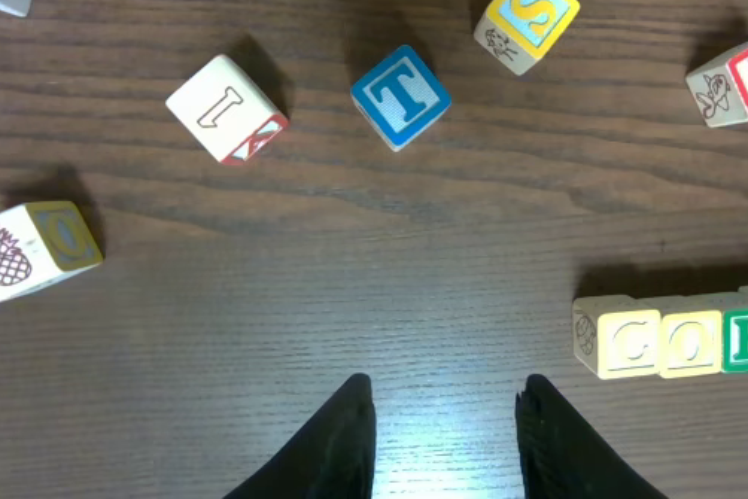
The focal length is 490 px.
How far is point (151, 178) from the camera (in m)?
0.21
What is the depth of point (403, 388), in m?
0.24
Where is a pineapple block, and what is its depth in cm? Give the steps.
Pixel: (30, 246)
Opposite edges: (9, 209), (43, 288)
Apparent size = √((43 - 9)² + (288 - 209)²) = 86 px
Actual size ≈ 3.2 cm
Distance = focal length · actual size / apparent size = 490 · 3.2 / 86 = 18.2 cm
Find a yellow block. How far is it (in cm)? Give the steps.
Pixel: (57, 216)
Opposite edges: (48, 201), (83, 267)
Apparent size = √((83 - 48)² + (267 - 201)²) = 75 px
Actual size ≈ 2.9 cm
Distance = focal length · actual size / apparent size = 490 · 2.9 / 75 = 18.9 cm
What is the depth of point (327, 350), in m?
0.23
